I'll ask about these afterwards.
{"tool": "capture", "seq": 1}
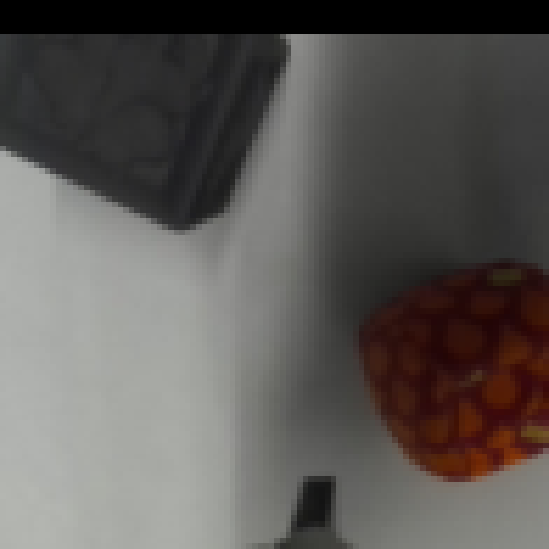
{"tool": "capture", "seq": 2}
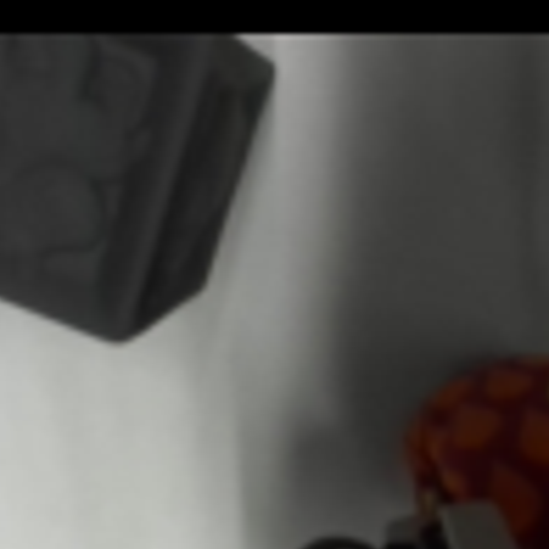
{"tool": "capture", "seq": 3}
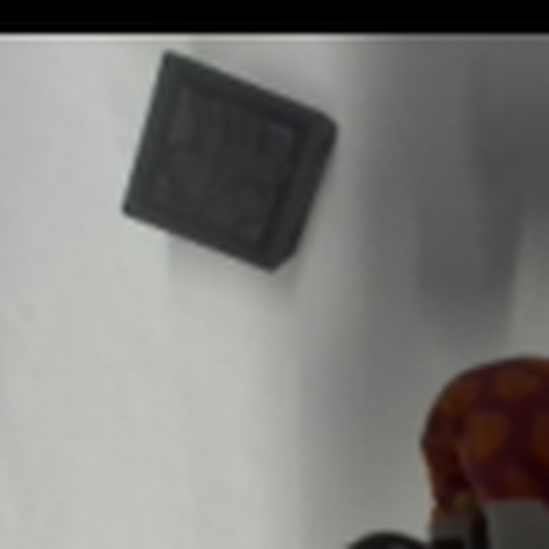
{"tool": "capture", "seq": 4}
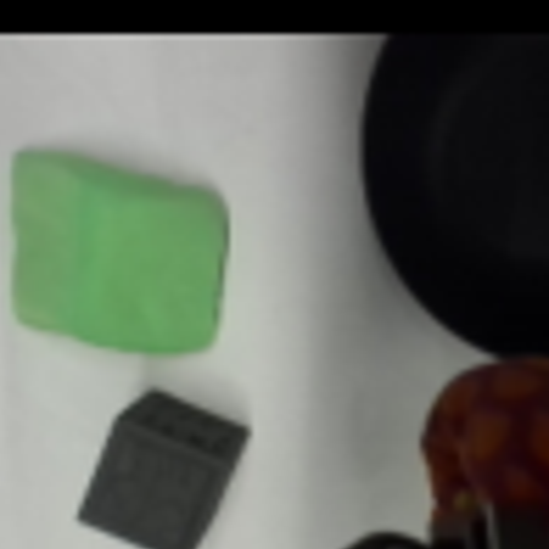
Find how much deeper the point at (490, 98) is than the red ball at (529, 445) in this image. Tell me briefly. Estimated 0.206 m.
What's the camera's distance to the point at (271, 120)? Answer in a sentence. The camera is 0.345 m from the point at (271, 120).
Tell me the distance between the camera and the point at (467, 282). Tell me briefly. 0.311 m from the camera.
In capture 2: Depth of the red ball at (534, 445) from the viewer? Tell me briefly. Roughly 0.118 m from the viewpoint.
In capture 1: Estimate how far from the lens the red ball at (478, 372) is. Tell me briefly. Looks like 0.180 m.
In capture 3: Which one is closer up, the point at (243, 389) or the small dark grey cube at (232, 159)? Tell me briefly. The small dark grey cube at (232, 159), it seems.
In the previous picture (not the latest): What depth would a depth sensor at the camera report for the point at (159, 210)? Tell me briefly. Depth: 0.249 m.
